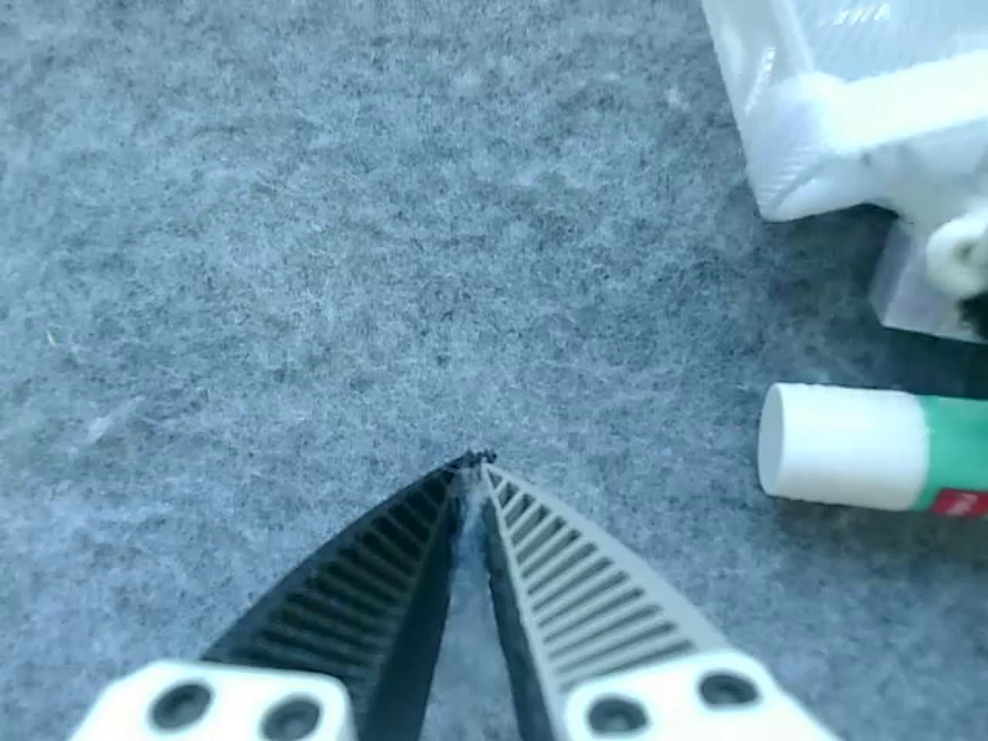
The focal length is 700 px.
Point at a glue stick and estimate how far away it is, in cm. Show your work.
Pixel: (872, 448)
Endpoints: (870, 507), (879, 390)
Size in pixels = sqrt((879 - 870)**2 + (507 - 390)**2) = 117 px
Actual size ~ 1.9 cm
Depth = focal length * actual size / size in pixels = 700 * 1.9 / 117 = 11.4 cm
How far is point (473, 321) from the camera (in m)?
0.140
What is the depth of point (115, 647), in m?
0.145
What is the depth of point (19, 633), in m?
0.149
